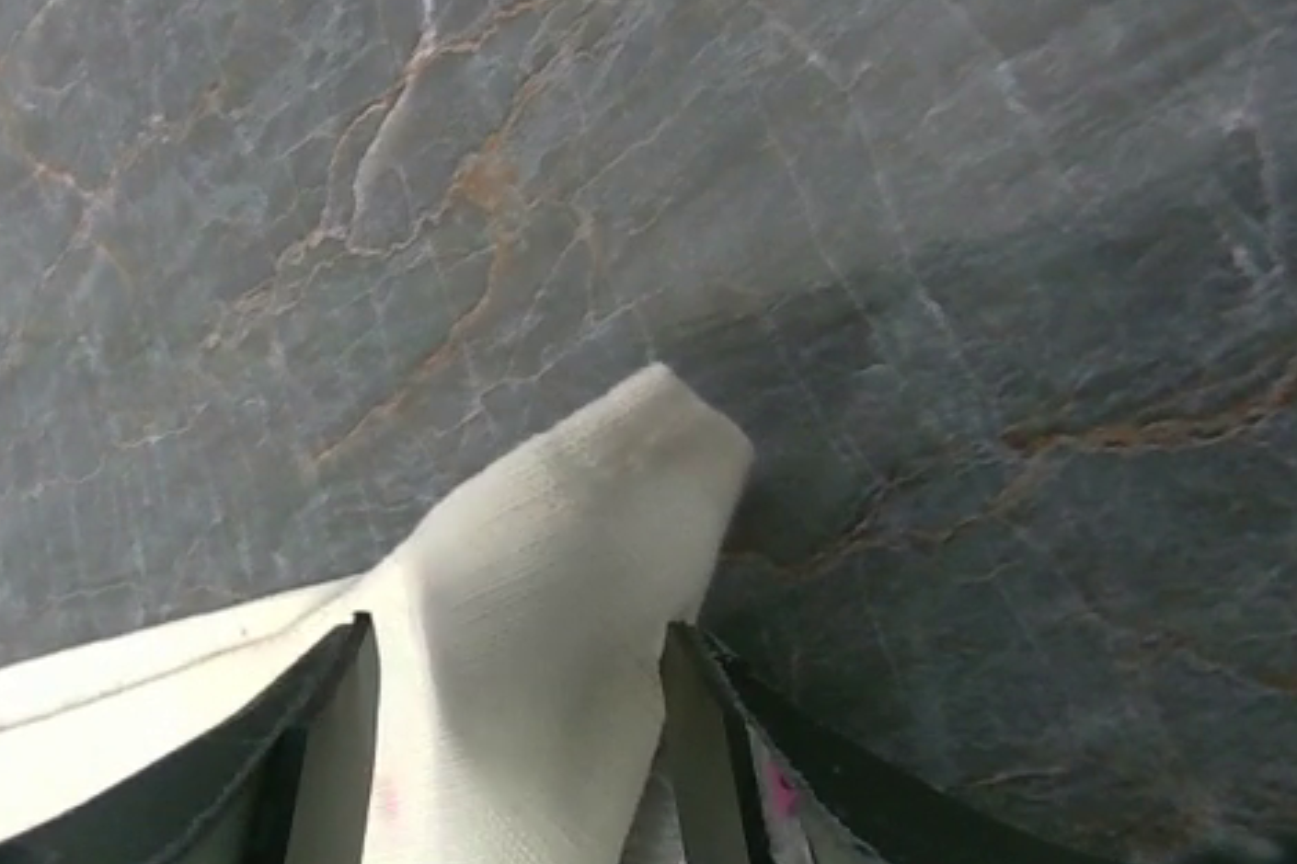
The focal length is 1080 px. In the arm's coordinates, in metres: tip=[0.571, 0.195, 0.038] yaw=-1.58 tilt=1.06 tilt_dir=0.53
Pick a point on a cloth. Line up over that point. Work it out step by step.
Cloth: at (525, 605)
Where the gripper would land: (561, 643)
Error right in the image ≈ -0.005 m
Error up in the image ≈ 0.005 m
Image right, in the arm's axes = (cos(yaw), sin(yaw)) = (cos(-1.58), sin(-1.58)) = (-0.009, -1.000)
Image up, in the arm's axes = (-sin(yaw), cos(yaw)) = (1.000, -0.009)
Move = error right · image right + error up · image up = -0.005 · (-0.009, -1.000) + 0.005 · (1.000, -0.009) = (0.005, 0.005) m
Goal = tip + move = (0.571, 0.195) + (0.005, 0.005) = (0.576, 0.200) m
Distance to move = √(0.005² + 0.005²) = 0.007 m
Already lined up (within 0.02 m)? 0.007 < 0.02, so yes
